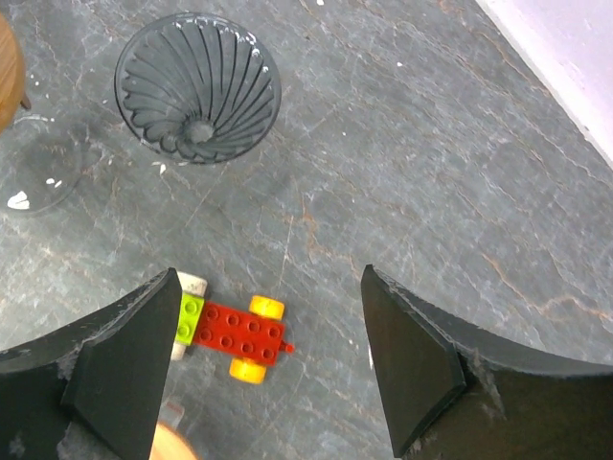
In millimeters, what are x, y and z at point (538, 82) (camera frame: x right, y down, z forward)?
(242, -154, 450)

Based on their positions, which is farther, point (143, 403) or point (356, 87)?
point (356, 87)

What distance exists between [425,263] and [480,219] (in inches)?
2.84

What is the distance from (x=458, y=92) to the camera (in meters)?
0.42

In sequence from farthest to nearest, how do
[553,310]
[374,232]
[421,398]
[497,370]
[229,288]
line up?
[553,310] > [374,232] > [229,288] > [421,398] > [497,370]

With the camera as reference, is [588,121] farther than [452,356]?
Yes

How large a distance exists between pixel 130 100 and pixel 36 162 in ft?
0.38

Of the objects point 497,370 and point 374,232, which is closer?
point 497,370

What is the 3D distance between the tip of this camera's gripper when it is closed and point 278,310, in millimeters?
175

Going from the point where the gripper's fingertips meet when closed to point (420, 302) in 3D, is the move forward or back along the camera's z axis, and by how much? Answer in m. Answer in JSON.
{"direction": "back", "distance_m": 0.037}

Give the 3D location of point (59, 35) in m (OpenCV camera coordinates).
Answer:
(-0.210, -0.166, 0.336)

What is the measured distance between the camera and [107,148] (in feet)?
1.08

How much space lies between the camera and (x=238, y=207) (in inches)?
13.71

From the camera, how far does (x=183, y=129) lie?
0.32 m

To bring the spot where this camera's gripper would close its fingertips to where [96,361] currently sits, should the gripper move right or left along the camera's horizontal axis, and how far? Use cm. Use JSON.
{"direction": "left", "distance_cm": 2.7}

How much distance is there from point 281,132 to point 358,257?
130mm

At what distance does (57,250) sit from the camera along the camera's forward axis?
307 millimetres

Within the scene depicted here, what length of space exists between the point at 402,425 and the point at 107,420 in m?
0.07

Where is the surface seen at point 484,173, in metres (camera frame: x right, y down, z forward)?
(0.171, -0.054, 0.413)

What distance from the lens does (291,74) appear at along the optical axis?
0.38 metres

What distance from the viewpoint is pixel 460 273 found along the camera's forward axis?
388 millimetres

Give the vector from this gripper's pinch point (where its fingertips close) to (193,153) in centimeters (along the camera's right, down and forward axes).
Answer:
(-6.2, -6.8, 12.1)

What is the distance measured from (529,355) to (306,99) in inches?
13.32

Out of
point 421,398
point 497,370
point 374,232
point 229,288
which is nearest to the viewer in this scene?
point 497,370

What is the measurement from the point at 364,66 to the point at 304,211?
0.16 metres

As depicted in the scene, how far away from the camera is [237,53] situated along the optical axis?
11.60 inches

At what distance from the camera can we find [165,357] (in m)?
0.12
